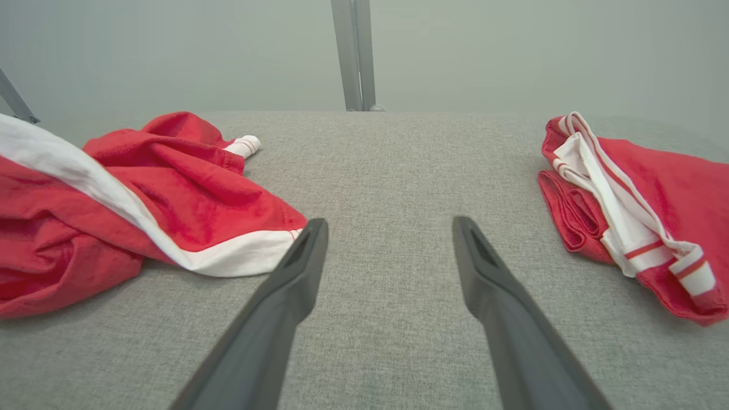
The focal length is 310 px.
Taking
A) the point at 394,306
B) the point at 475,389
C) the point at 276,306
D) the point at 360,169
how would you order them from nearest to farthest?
1. the point at 276,306
2. the point at 475,389
3. the point at 394,306
4. the point at 360,169

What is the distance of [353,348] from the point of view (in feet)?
0.550

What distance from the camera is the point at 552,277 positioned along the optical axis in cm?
18.7

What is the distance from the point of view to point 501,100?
1.992 ft

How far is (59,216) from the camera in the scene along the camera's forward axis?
7.25 inches

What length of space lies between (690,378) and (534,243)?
10.1cm

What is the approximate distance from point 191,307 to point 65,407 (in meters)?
0.074

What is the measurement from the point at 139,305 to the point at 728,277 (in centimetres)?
34.3

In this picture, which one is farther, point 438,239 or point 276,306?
point 438,239

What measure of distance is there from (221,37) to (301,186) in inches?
21.49

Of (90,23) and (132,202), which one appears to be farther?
(90,23)

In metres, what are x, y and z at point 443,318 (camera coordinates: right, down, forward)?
(0.045, 0.063, 0.174)

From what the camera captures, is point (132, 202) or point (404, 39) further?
point (404, 39)

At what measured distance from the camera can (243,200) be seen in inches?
9.17

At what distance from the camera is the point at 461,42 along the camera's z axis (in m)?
0.563

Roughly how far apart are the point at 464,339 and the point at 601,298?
88 mm

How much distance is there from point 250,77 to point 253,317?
711 millimetres

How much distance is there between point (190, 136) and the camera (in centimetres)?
27.7

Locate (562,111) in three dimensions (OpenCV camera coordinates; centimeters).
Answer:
(39.0, -18.4, 59.4)

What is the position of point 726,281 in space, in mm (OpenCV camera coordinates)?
(196, 42, 153)

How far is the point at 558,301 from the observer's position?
0.578ft

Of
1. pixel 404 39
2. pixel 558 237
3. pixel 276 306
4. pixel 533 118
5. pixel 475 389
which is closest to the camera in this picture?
pixel 276 306

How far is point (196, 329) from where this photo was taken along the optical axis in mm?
183
